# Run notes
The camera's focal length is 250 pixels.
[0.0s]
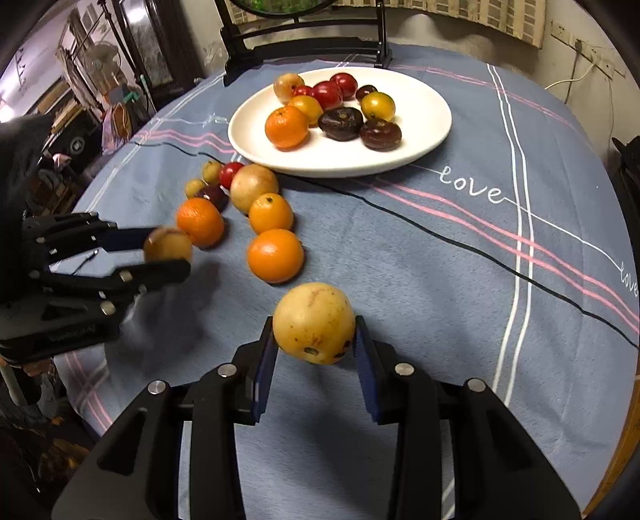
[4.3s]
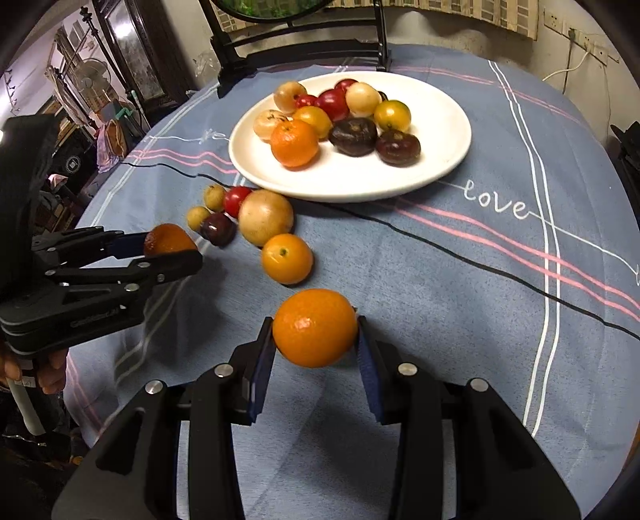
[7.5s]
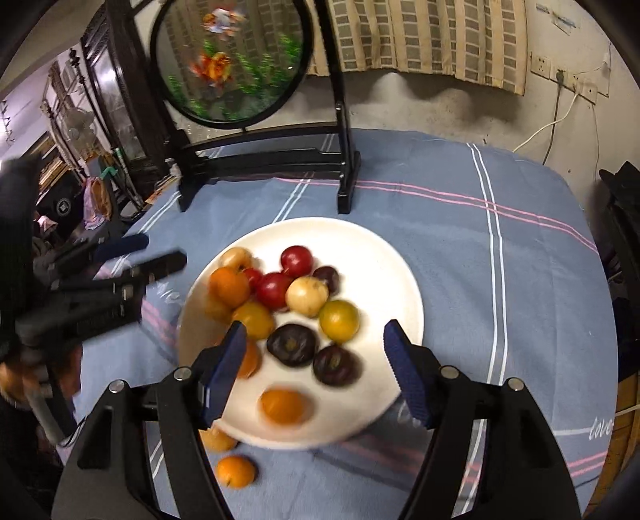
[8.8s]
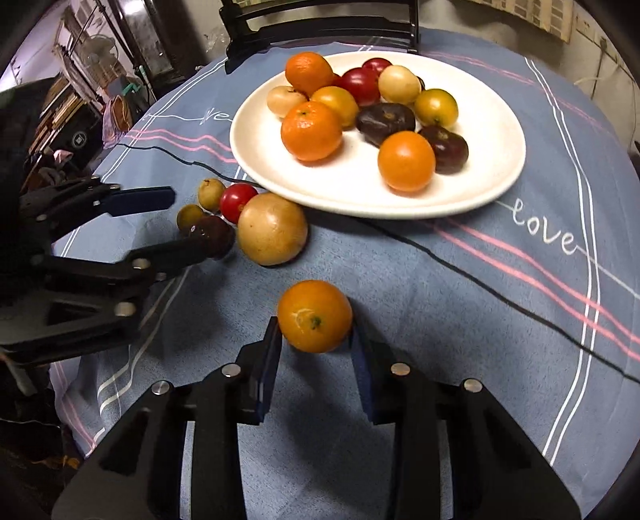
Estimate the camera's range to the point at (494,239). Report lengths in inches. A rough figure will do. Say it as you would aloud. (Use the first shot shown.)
Six inches
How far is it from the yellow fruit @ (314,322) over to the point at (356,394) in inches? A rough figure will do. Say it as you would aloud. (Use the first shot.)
Three inches
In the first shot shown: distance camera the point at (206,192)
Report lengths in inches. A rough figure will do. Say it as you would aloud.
Nine inches
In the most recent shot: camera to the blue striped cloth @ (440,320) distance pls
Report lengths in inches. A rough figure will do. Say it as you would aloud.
Five inches
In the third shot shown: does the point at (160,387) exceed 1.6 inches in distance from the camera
Yep
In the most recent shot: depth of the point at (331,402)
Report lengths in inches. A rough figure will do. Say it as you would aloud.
Five inches
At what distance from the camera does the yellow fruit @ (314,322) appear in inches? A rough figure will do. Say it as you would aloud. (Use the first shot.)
Four inches
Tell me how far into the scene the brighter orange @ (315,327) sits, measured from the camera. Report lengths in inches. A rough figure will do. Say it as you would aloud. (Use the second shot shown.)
Four inches
